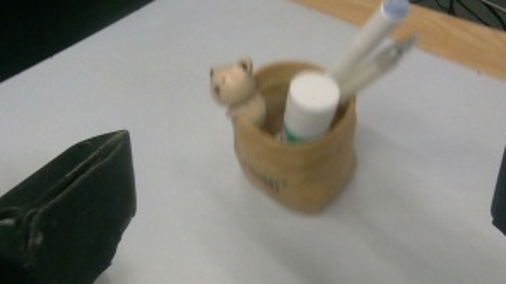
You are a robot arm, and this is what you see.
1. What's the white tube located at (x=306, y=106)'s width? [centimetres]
roughly 2.6cm
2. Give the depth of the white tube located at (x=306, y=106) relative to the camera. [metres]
The depth is 0.180m.
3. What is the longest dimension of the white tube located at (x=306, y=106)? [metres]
It comes to about 0.037m.
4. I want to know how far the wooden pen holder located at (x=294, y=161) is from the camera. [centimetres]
Maybe 20.9cm.
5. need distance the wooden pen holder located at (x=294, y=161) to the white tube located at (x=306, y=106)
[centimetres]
Just about 4.1cm.
